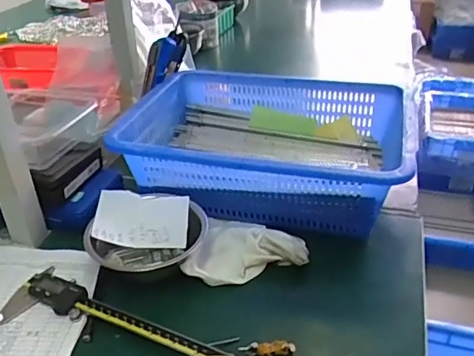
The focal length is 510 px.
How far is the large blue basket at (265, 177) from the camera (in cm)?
66.2
